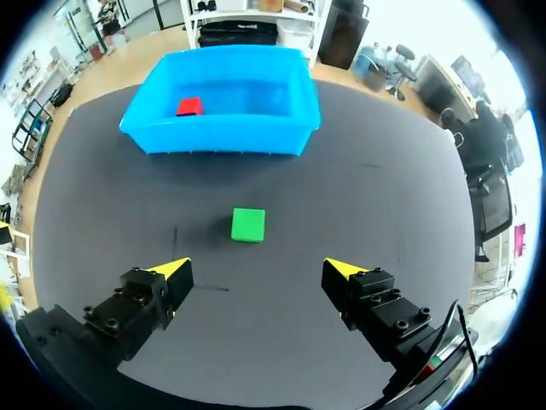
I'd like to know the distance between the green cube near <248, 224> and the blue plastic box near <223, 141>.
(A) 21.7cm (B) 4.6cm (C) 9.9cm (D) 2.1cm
(C)
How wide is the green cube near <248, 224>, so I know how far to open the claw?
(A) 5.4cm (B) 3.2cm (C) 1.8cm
(B)
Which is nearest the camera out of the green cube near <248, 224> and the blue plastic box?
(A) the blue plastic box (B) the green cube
(B)
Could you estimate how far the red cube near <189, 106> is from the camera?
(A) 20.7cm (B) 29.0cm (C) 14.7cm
(A)
